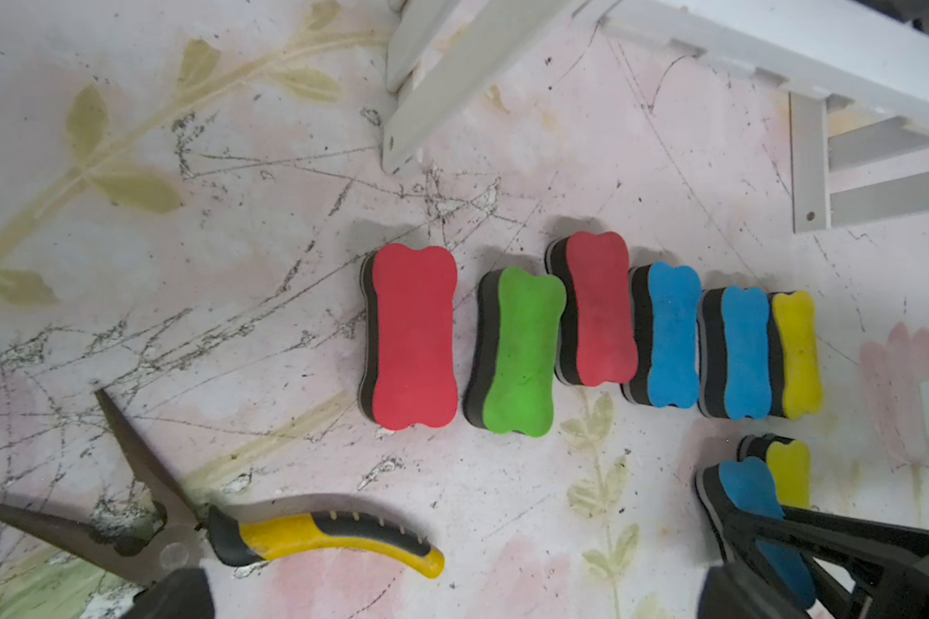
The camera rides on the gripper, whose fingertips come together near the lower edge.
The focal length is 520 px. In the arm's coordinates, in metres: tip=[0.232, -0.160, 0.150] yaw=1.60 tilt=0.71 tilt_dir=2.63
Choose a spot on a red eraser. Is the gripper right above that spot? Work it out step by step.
Red eraser: at (406, 395)
Spot straight below the gripper: (323, 470)
Error right in the image ≈ 0.029 m
Error up in the image ≈ 0.029 m
Image right, in the arm's axes = (cos(yaw), sin(yaw)) = (cos(1.60), sin(1.60)) = (-0.029, 1.000)
Image up, in the arm's axes = (-sin(yaw), cos(yaw)) = (-1.000, -0.029)
Move = error right × image right + error up × image up = 0.029 × (-0.029, 1.000) + 0.029 × (-1.000, -0.029) = (-0.030, 0.028) m
Target = tip + move = (0.232, -0.160) + (-0.030, 0.028) = (0.202, -0.132) m
Length of the move = √((-0.030)² + 0.028²) = 0.041 m
Lined up (within 0.02 m)? 0.041 ≥ 0.02, so no
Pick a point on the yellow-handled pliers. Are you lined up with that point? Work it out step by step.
Yellow-handled pliers: at (241, 543)
Spot straight below the gripper: (323, 470)
Error right in the image ≈ -0.032 m
Error up in the image ≈ -0.020 m
Image right, in the arm's axes = (cos(yaw), sin(yaw)) = (cos(1.60), sin(1.60)) = (-0.029, 1.000)
Image up, in the arm's axes = (-sin(yaw), cos(yaw)) = (-1.000, -0.029)
Move = error right × image right + error up × image up = -0.032 × (-0.029, 1.000) + (-0.020) × (-1.000, -0.029) = (0.021, -0.031) m
Target = tip + move = (0.232, -0.160) + (0.021, -0.031) = (0.253, -0.191) m
Length of the move = √(0.021² + (-0.031)²) = 0.037 m
Lined up (within 0.02 m)? 0.037 ≥ 0.02, so no
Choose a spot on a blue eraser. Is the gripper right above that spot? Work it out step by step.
Blue eraser: at (747, 479)
Spot straight below the gripper: (323, 470)
Error right in the image ≈ 0.225 m
Error up in the image ≈ -0.017 m
Image right, in the arm's axes = (cos(yaw), sin(yaw)) = (cos(1.60), sin(1.60)) = (-0.029, 1.000)
Image up, in the arm's axes = (-sin(yaw), cos(yaw)) = (-1.000, -0.029)
Move = error right × image right + error up × image up = 0.225 × (-0.029, 1.000) + (-0.017) × (-1.000, -0.029) = (0.010, 0.225) m
Target = tip + move = (0.232, -0.160) + (0.010, 0.225) = (0.242, 0.065) m
Length of the move = √(0.010² + 0.225²) = 0.225 m
Lined up (within 0.02 m)? 0.225 ≥ 0.02, so no
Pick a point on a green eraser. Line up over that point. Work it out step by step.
Green eraser: at (520, 302)
Spot straight below the gripper: (323, 470)
Error right in the image ≈ 0.083 m
Error up in the image ≈ 0.069 m
Image right, in the arm's axes = (cos(yaw), sin(yaw)) = (cos(1.60), sin(1.60)) = (-0.029, 1.000)
Image up, in the arm's axes = (-sin(yaw), cos(yaw)) = (-1.000, -0.029)
Move = error right × image right + error up × image up = 0.083 × (-0.029, 1.000) + 0.069 × (-1.000, -0.029) = (-0.071, 0.081) m
Target = tip + move = (0.232, -0.160) + (-0.071, 0.081) = (0.161, -0.079) m
Length of the move = √((-0.071)² + 0.081²) = 0.108 m
Lined up to begin with (within 0.02 m)? 0.108 ≥ 0.02, so no
